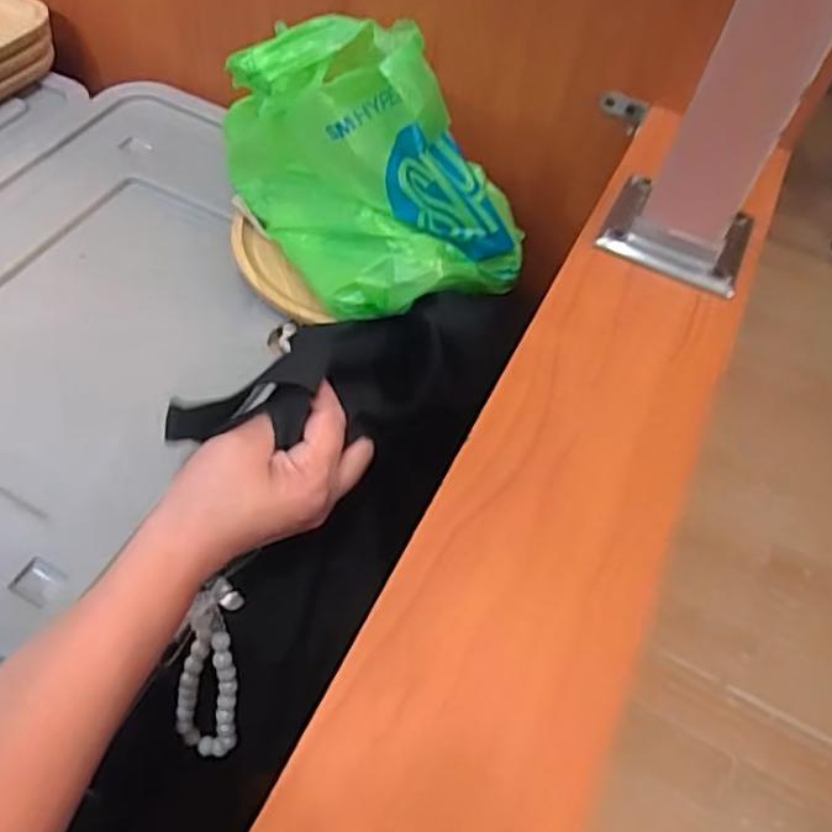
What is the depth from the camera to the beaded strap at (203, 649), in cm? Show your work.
Edges: (213, 580), (203, 757)
True size across the view ≈ 10.8 cm
Size in pixels = √((213 - 203)² + (757 - 580)²) = 177 px
Focal length ≈ 750 px
Depth = focal length × true size / size in pixels = 750 × 10.8 / 177 = 45.8 cm
